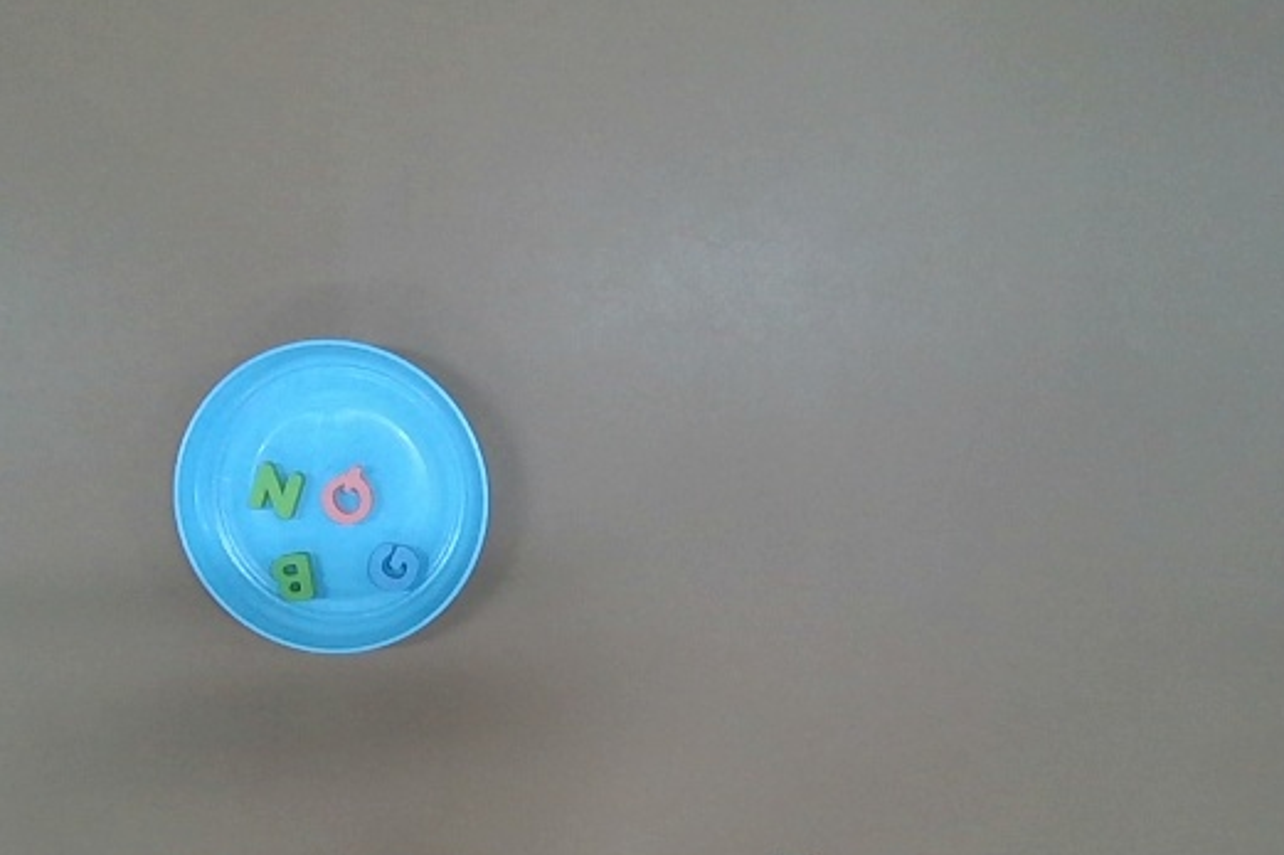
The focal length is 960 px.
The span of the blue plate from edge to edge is 20 centimeters.
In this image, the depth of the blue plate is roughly 62 centimeters.
